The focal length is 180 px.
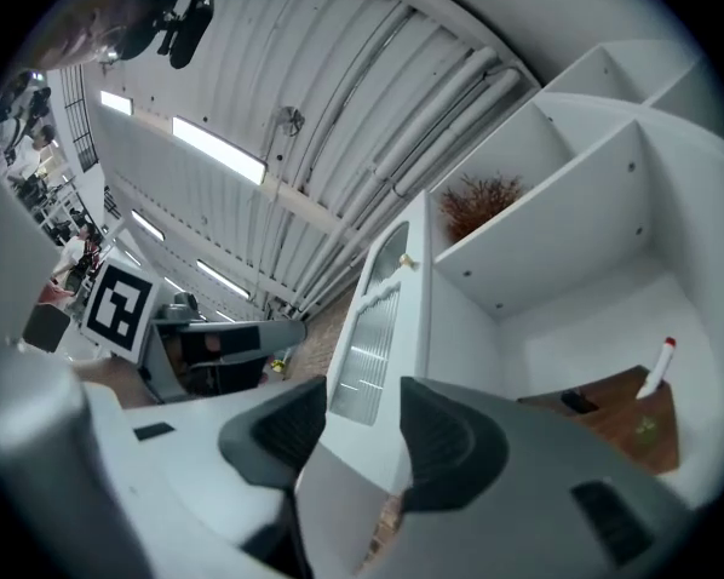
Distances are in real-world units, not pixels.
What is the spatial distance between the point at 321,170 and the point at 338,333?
1.450 m

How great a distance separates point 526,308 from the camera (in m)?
0.314

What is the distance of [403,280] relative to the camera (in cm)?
33.3

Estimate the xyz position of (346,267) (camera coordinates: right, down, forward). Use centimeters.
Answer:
(-15.1, -22.2, 179.8)

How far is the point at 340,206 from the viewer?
1.706m

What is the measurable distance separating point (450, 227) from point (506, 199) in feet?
0.468

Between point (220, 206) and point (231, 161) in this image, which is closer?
point (231, 161)

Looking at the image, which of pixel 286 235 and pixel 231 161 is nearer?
pixel 231 161

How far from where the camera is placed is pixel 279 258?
2.637 m

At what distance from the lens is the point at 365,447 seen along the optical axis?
18.1 cm

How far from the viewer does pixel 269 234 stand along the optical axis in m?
2.234

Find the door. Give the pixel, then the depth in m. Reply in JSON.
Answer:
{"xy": [379, 325], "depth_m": 0.347}

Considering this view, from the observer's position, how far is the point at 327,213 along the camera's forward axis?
173.9 cm

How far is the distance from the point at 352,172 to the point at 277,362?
244.4cm

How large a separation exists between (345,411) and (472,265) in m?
0.324

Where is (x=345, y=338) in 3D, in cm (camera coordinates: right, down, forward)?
(-4.1, 12.3, 44.7)

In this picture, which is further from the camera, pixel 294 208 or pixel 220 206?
pixel 220 206

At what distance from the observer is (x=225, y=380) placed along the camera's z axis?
142 mm
